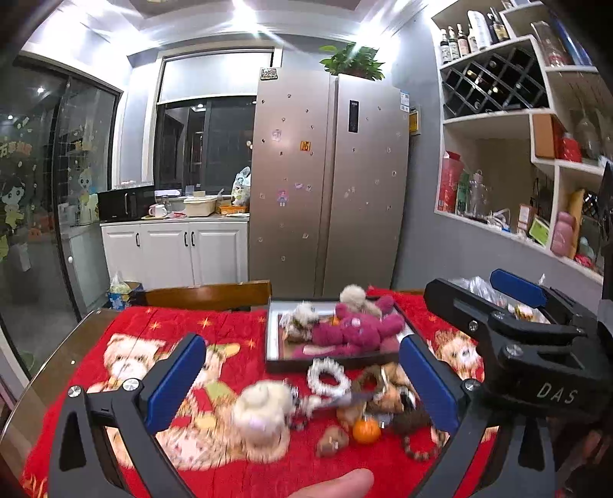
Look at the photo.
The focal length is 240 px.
[request] hey which is further back, the black-rimmed tray at column 273, row 367 or the tangerine at column 367, row 430
[reply] The black-rimmed tray.
[request] Which is nearest the camera out of the pink plush toy at column 353, row 330 and the fridge at column 330, row 184?
[reply] The pink plush toy.
[request] Depth-wise, which is further back, the cream plush at column 261, row 414 or the spot at column 307, row 82?
[reply] The spot at column 307, row 82.
[request] distance from the tangerine at column 367, row 430 to the black-rimmed tray at column 273, row 367?
[reply] 18.3 cm.
[request] What's farther from the viewpoint: the spot at column 304, row 185 or the spot at column 188, row 410?
[reply] The spot at column 304, row 185.
[request] Find the distance between the spot at column 218, row 109 and the camera.
[reply] 166.0 cm.
[request] Measure how much further back the spot at column 138, row 225 is relative to the spot at column 154, row 301.
[reply] 88.1 cm.
